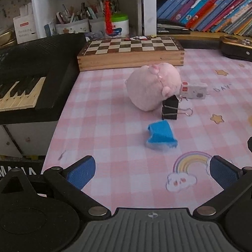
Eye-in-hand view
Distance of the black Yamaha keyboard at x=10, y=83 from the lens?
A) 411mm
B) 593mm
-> A
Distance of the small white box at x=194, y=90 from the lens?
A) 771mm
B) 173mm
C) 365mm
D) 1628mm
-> C
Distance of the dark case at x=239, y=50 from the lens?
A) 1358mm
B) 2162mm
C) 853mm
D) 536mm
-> D
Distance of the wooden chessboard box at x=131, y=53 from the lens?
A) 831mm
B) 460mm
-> B
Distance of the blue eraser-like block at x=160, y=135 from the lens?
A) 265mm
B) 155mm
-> A
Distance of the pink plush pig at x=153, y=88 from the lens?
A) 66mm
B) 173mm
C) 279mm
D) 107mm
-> C
